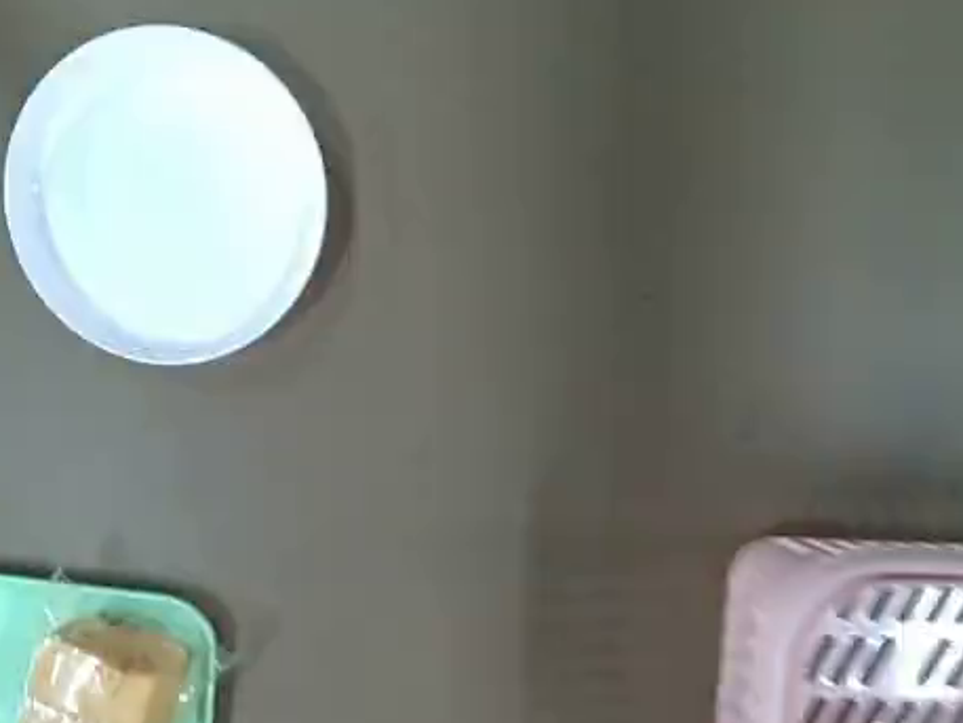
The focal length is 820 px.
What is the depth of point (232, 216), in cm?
47.1
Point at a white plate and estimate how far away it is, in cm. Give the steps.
Location: (163, 186)
Edges: (165, 26), (165, 363)
Size in pixels = 363 - 26 = 337 px
Physical size ≈ 18.4 cm
Depth = focal length * physical size / size in pixels = 820 * 18.4 / 337 = 44.8 cm
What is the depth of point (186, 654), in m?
0.511
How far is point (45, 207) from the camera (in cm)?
47.2
